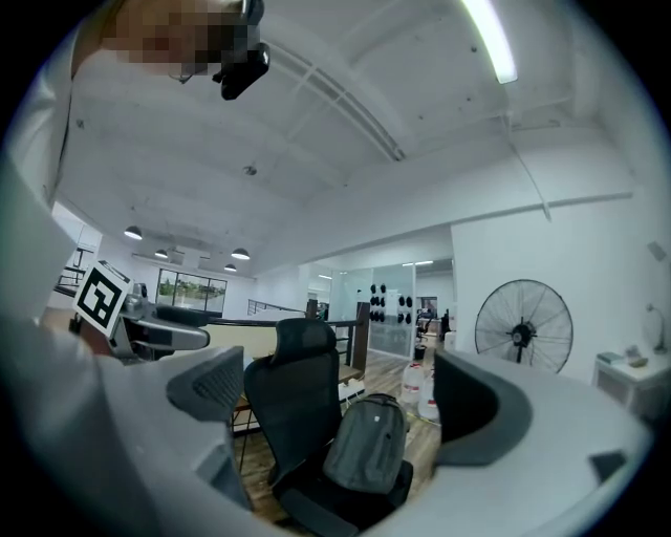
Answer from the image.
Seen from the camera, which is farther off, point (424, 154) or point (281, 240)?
point (281, 240)
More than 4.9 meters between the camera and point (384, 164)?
no
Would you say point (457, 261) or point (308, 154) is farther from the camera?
point (308, 154)
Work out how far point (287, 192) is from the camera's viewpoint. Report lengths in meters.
3.40 meters
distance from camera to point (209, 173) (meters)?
2.55 meters
